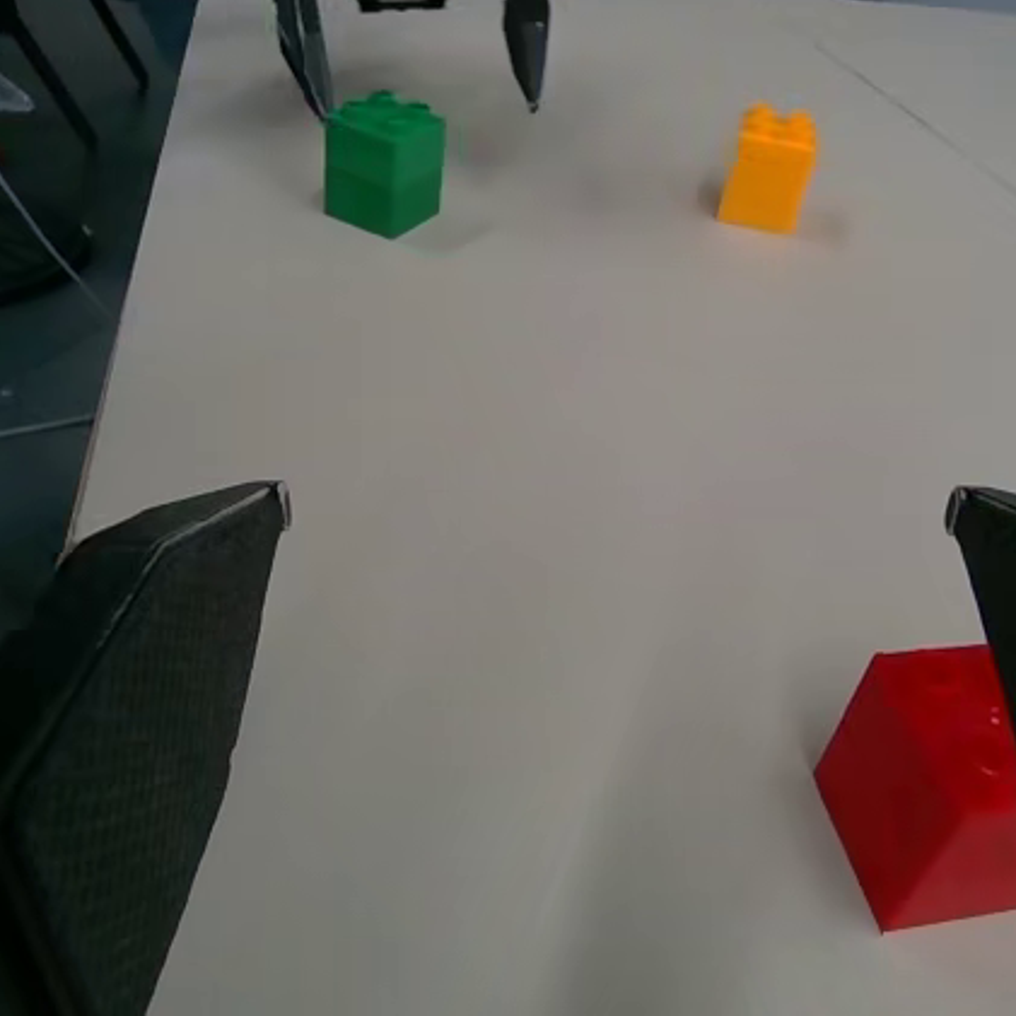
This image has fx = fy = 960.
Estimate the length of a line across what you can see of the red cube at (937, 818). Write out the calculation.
True size ≈ 4.8 cm
Endpoints: (882, 656), (971, 916)
Apparent size = √((971 − 882)² + (916 − 656)²) = 275 px
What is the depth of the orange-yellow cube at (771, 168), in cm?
36.6
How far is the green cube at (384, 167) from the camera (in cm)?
32.2
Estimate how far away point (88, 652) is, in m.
0.063
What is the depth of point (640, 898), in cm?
16.2
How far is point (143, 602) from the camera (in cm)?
6.9
